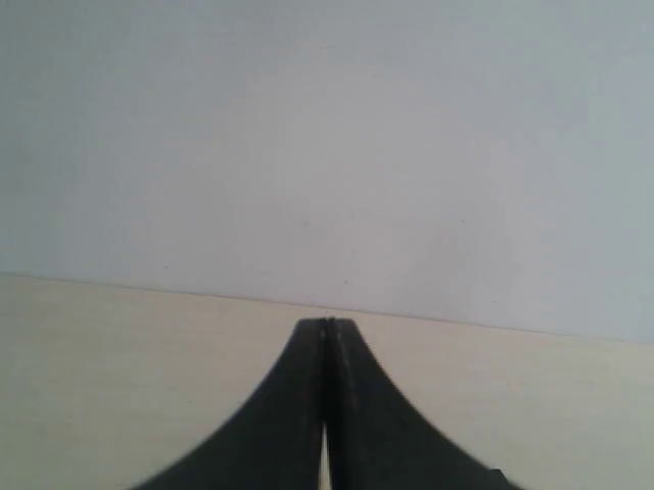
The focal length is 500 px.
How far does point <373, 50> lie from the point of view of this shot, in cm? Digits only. 63.6
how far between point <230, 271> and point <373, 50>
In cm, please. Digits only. 35.2
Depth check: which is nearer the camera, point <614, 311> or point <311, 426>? point <311, 426>
